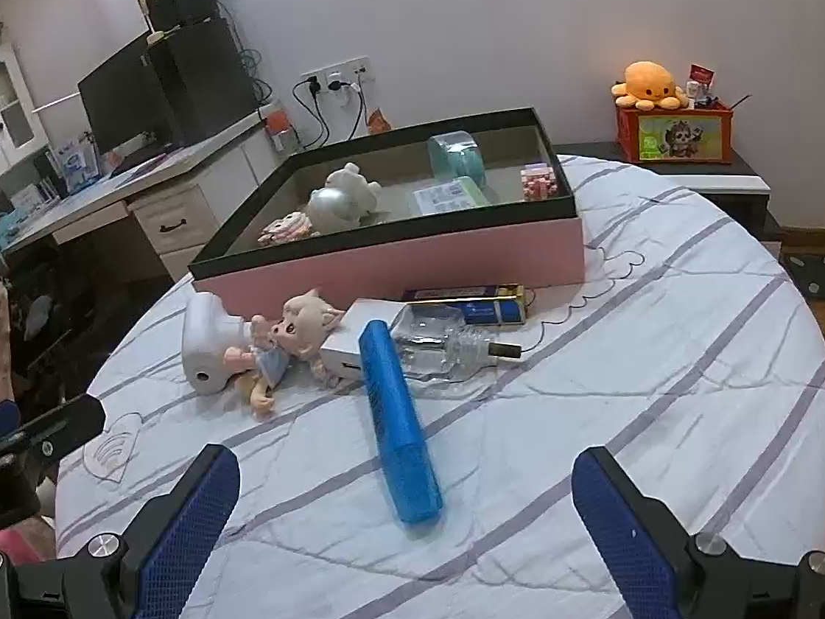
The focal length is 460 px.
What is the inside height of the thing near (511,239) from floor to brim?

around 5.0 centimetres

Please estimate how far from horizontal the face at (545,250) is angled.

around 87 deg

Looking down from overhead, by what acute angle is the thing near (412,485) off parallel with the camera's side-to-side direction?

around 80 deg

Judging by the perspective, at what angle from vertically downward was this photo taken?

around 55 deg

